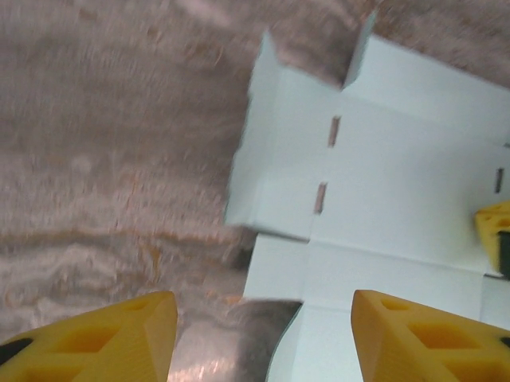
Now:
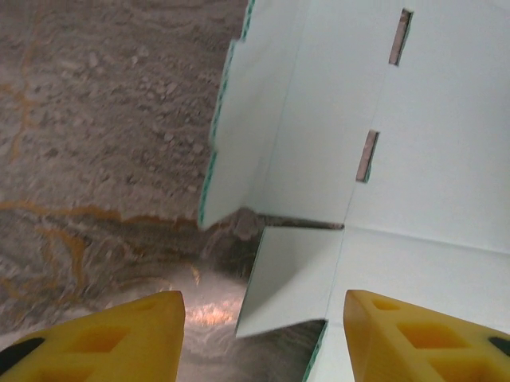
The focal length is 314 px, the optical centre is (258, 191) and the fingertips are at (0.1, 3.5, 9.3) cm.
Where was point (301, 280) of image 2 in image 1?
[283, 273]
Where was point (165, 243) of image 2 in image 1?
[202, 252]
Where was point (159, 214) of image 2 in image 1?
[198, 235]
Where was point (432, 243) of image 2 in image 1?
[371, 252]
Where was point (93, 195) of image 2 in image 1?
[164, 225]
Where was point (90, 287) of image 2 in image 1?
[161, 277]
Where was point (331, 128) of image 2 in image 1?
[295, 183]
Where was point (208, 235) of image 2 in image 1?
[225, 247]
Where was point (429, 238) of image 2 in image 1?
[368, 248]
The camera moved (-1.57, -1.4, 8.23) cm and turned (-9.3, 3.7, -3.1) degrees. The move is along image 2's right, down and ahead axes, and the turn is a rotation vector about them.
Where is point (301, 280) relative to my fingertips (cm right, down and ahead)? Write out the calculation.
In image 1: (283, 273)
Lens distortion: small
Corrected for the turn = (283, 273) rotated by (9.3, -3.7, 3.1) degrees = (259, 221)
Shift in y = 221 - 280 = -59 px
Pixels from centre = 221 - 191 = 30 px
Depth = (focal length * move down - pixels from centre * move ahead) / shift = (314 * (-1.4) - 30 * 8.23) / (-59) = (-439.6 - 246.9) / (-59) = -686.5 / (-59) = 11.6 cm
Right of the camera = (x - centre x) * depth / focal length = (301 - 258) * 11.6 / 314 = 1.6 cm
Down from the camera = (y - centre y) * depth / focal length = (280 - 191) * 11.6 / 314 = 3.3 cm
From the fingertips = (right, down, depth) - fingertips = (1.6, 3.3, 11.6) - (0.1, 3.5, 9.3) = (1.5, -0.2, 2.3) cm
Would the fingertips close on that exact spot? no
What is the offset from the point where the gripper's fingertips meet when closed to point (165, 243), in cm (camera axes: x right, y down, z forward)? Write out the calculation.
In image 1: (202, 252)
Lens distortion: small
Corrected for the turn = (202, 252) rotated by (9.3, -3.7, 3.1) degrees = (180, 197)
Shift in y = 197 - 243 = -46 px
Pixels from centre = 197 - 191 = 6 px
Depth = (focal length * move down - pixels from centre * move ahead) / shift = (314 * (-1.4) - 6 * 8.23) / (-46) = (-439.6 - 49.38) / (-46) = -488.98 / (-46) = 10.6 cm
Right of the camera = (x - centre x) * depth / focal length = (165 - 258) * 10.6 / 314 = -3.1 cm
Down from the camera = (y - centre y) * depth / focal length = (243 - 191) * 10.6 / 314 = 1.8 cm
From the fingertips = (right, down, depth) - fingertips = (-3.1, 1.8, 10.6) - (0.1, 3.5, 9.3) = (-3.2, -1.7, 1.3) cm
Would the fingertips close on that exact spot? no
